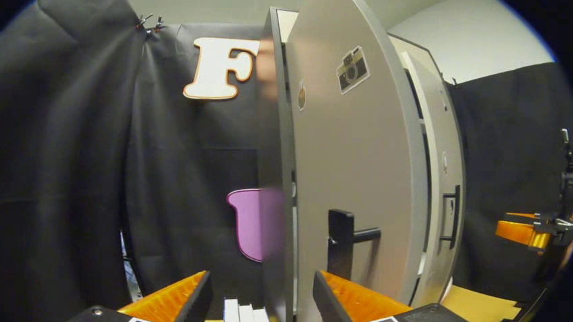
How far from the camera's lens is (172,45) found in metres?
0.617

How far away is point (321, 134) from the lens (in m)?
0.260

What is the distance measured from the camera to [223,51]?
66.1cm

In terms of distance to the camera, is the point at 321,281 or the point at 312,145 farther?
the point at 312,145

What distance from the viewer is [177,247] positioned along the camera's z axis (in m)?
0.567

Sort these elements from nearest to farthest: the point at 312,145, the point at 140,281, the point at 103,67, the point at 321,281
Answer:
the point at 321,281, the point at 312,145, the point at 103,67, the point at 140,281

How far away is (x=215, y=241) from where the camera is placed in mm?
613

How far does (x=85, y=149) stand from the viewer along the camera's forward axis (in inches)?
13.47

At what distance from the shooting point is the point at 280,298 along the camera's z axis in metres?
0.345

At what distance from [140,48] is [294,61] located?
0.628m

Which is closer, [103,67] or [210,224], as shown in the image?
[103,67]

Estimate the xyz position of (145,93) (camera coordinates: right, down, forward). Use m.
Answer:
(-0.451, -0.265, 0.573)

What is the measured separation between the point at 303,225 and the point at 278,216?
65 millimetres

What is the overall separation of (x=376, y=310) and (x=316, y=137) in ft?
0.757

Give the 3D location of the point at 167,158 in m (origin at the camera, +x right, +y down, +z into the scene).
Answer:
(-0.362, -0.013, 0.593)

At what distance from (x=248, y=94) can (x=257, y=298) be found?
80.1 centimetres

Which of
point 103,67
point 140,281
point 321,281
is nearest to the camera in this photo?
point 321,281

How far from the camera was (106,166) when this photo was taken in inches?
16.45

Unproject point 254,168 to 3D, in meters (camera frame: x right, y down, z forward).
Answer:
(-0.097, 0.026, 0.666)

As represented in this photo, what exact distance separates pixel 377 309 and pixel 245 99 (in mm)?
701

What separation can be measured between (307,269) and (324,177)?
166 millimetres

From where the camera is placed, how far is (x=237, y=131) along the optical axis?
0.663 meters

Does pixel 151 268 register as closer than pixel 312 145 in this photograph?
No
